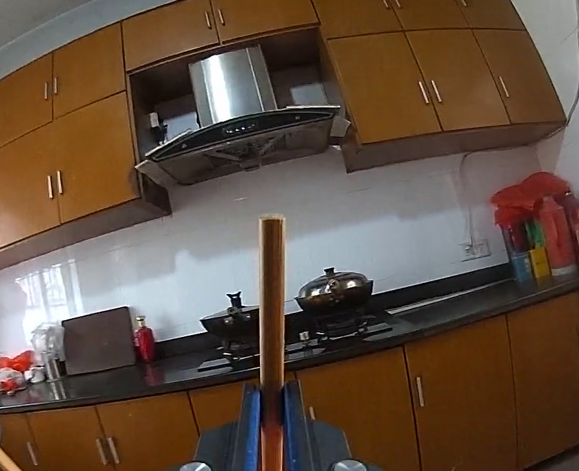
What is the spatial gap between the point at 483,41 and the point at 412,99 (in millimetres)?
552

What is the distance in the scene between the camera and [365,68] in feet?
5.147

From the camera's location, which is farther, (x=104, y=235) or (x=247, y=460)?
(x=104, y=235)

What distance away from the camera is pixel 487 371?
1216 mm

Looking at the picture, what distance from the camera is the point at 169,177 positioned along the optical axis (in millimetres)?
1716

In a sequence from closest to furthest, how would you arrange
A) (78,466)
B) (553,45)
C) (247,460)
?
(247,460) → (78,466) → (553,45)

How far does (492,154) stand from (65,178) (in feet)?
6.738

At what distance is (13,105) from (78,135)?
20.31 inches

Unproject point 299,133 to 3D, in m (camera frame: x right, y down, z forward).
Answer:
(0.041, -0.417, 1.606)

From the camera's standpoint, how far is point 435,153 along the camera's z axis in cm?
180.9

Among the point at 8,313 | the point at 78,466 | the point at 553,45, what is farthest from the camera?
the point at 8,313

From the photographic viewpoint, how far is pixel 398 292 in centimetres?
178.4

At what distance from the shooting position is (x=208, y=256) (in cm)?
184.3

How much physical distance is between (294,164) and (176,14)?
36.54 inches

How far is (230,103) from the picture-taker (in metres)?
1.617

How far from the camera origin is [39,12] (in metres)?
1.599

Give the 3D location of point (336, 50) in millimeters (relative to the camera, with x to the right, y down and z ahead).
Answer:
(203, -796, 1583)

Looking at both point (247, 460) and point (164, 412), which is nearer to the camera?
point (247, 460)

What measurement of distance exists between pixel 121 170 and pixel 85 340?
0.862 m

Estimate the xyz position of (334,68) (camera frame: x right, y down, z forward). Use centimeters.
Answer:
(19.0, -70.3, 157.6)

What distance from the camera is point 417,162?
1.881 metres

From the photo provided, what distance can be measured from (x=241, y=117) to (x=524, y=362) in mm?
1370

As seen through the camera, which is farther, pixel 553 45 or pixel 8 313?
pixel 8 313
